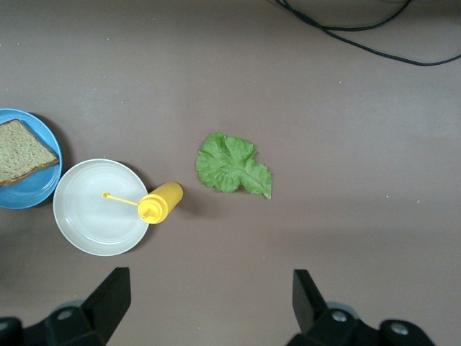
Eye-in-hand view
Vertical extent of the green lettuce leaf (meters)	0.025
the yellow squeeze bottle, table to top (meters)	0.155
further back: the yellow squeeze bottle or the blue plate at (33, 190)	blue plate
